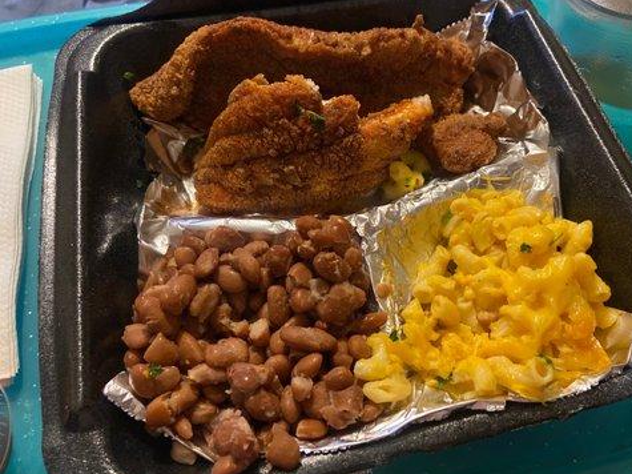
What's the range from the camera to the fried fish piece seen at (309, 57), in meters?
Roughly 0.42 meters.

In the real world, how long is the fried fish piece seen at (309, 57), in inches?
It measures roughly 6 inches.

